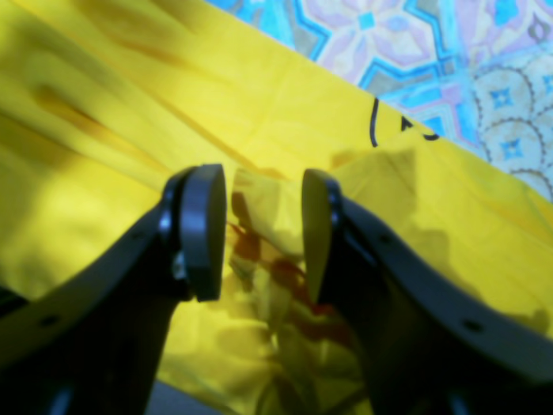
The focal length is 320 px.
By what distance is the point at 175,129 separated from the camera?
16.9 cm

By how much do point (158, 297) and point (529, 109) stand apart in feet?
0.696

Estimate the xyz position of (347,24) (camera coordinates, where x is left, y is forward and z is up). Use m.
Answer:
(-0.039, 0.179, 0.102)

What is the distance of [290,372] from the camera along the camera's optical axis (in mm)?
170

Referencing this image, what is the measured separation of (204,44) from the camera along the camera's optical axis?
6.89 inches

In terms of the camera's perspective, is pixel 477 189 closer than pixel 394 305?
No

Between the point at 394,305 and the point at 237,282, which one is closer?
the point at 394,305

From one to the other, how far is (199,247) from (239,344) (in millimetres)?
105

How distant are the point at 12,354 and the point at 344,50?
191 millimetres

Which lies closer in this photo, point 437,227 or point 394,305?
point 394,305

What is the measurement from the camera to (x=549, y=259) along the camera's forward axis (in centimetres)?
17.0

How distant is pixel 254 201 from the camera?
16.2 cm

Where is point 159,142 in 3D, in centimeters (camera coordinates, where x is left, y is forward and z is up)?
(6.4, 16.8, 3.6)

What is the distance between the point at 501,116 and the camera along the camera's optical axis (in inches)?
7.14

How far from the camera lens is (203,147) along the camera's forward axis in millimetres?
170

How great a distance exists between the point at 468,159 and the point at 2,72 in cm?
25.4

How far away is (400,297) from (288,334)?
11.5 cm

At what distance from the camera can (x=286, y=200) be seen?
0.163 meters

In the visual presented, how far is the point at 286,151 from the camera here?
0.583 ft

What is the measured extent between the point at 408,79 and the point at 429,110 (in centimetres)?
2.1

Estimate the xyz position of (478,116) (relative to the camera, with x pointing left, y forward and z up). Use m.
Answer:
(-0.112, 0.181, 0.051)
